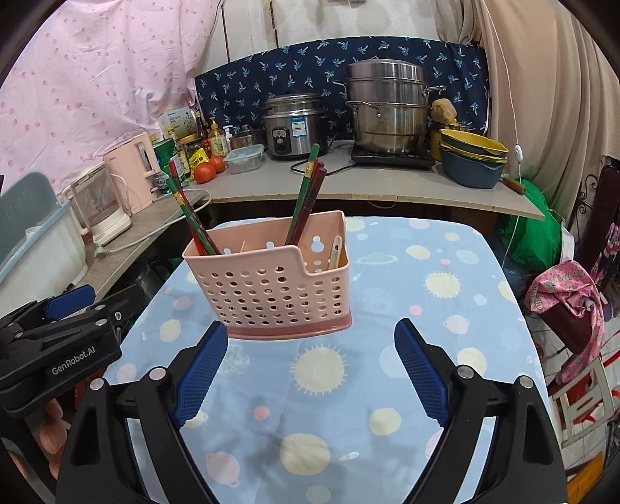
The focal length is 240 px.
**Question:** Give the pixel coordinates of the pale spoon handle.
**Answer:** (335, 252)

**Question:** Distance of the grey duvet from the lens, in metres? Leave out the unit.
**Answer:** Grey duvet not found.

